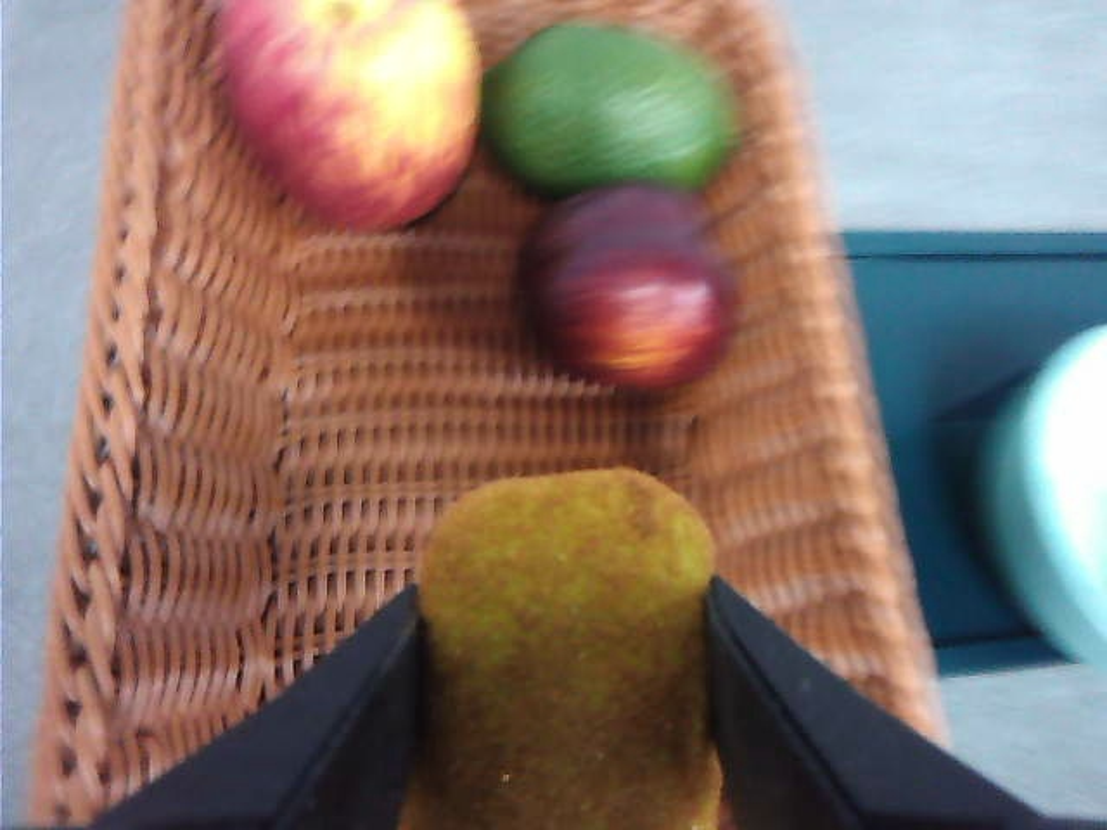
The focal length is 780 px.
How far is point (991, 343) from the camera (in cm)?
30.5
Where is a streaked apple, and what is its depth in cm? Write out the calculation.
Location: (350, 102)
Edges: (237, 114), (478, 114)
Size in the image = 478 - 237 = 241 px
Physical size: about 6.7 cm
Distance from the camera = focal length * physical size / size in the image = 780 * 6.7 / 241 = 21.7 cm
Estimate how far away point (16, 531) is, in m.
0.225
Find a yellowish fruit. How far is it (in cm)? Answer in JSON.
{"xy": [569, 649], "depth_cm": 9.9}
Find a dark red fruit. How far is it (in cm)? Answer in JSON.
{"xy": [627, 286], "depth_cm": 21.2}
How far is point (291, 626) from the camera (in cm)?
21.8
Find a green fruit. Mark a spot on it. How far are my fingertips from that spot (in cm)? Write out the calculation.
Where the fingertips would meet: pixel (572, 604), depth: about 12.3 cm
Green fruit: pixel (606, 108), depth: about 23.4 cm
Forward = object depth - fingertip depth = 23.4 - 12.3 = 11.1 cm
Right of the fingertips: about 1.1 cm
Down from the fingertips: about -12.1 cm
Total distance = sqrt(forward^2 + right^2 + down^2) = sqrt(11.1^2 + 1.1^2 + (-12.1)^2) = 16.5 cm
